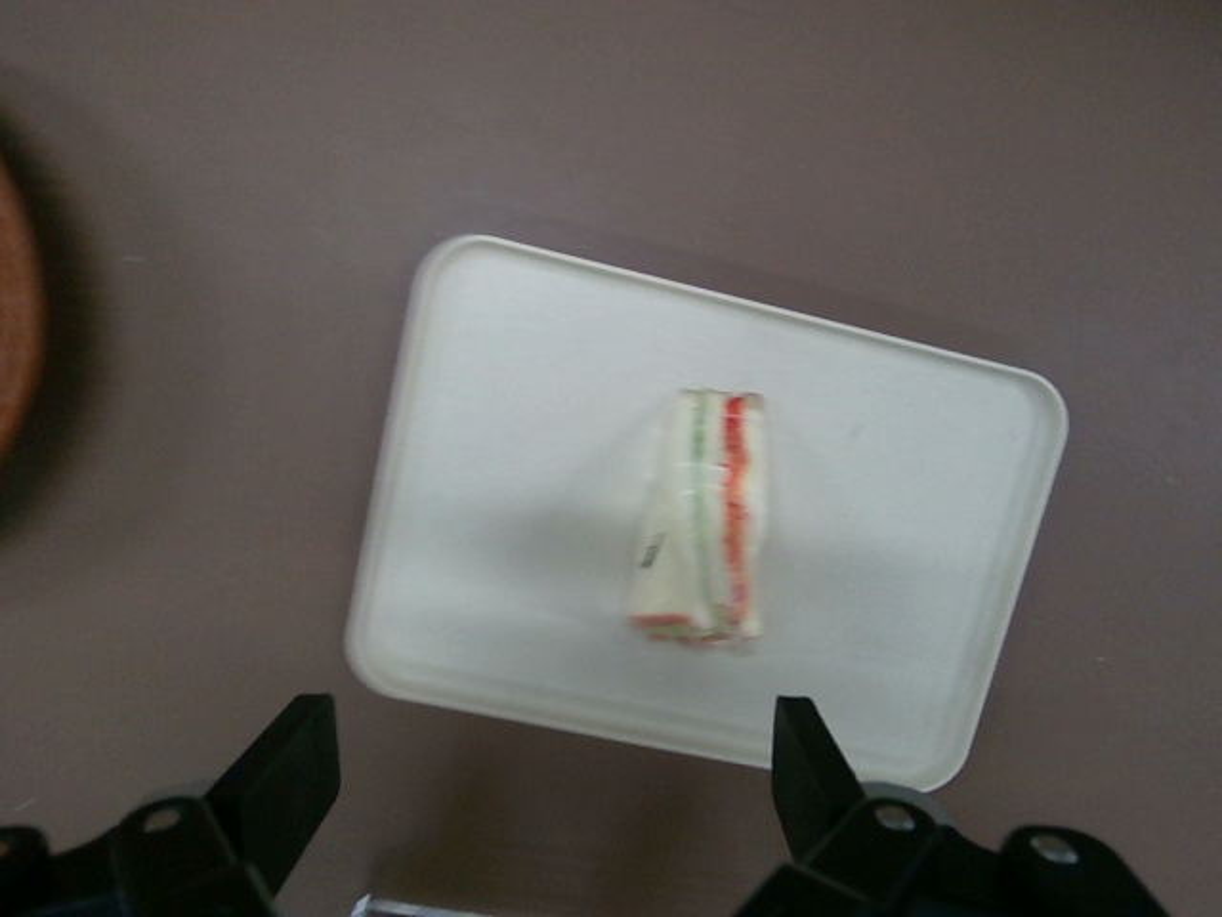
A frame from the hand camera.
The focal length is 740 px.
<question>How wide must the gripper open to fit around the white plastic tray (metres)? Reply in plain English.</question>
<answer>The estimated width of the white plastic tray is 0.266 metres.</answer>
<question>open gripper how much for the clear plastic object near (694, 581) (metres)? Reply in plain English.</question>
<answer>The breadth of the clear plastic object near (694, 581) is about 0.068 metres.</answer>
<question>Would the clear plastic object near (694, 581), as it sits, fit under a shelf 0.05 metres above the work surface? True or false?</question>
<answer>True</answer>
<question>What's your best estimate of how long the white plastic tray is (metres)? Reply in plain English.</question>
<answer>Lengthwise, the white plastic tray comes in at around 0.385 metres.</answer>
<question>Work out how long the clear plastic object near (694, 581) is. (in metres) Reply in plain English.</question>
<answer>The real-world length of the clear plastic object near (694, 581) comes to approximately 0.145 metres.</answer>
